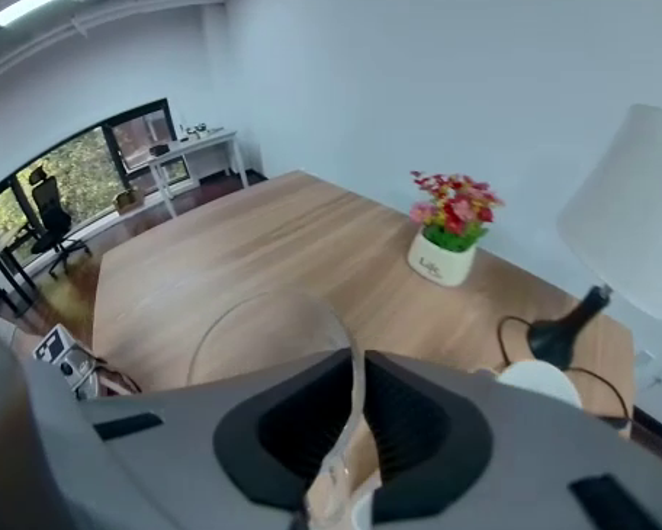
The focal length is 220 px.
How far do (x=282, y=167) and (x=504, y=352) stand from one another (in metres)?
2.133

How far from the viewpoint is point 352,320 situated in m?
0.360

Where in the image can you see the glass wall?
[346, 433]

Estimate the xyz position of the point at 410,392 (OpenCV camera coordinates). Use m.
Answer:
(0.029, 0.050, 0.076)

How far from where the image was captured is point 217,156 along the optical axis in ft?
9.288

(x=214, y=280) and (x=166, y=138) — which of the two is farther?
(x=166, y=138)

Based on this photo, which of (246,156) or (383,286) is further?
(246,156)

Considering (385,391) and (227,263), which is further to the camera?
(227,263)

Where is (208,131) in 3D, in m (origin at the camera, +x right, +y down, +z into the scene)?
(-1.560, -1.606, 2.280)

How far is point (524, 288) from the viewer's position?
350 mm

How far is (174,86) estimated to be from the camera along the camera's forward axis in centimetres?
205.2

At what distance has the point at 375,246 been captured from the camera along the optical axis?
49.0 centimetres

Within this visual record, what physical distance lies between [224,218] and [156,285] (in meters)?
0.277

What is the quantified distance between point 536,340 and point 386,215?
450mm

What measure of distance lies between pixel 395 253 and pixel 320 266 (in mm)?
167

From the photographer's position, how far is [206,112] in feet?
8.079

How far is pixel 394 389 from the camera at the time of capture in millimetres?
85

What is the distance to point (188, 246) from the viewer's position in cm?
54.7
